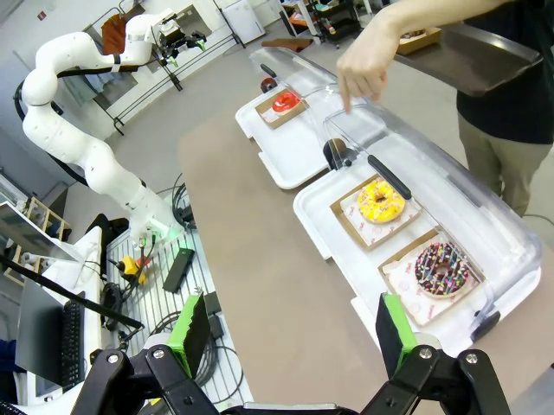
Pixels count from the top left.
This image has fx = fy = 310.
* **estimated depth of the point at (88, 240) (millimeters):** 1180
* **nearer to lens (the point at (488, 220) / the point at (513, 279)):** point at (513, 279)
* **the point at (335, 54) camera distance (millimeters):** 2711
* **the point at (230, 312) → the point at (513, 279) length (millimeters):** 519
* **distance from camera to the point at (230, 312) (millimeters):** 626
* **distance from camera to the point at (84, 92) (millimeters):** 3272
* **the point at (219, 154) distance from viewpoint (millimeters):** 961
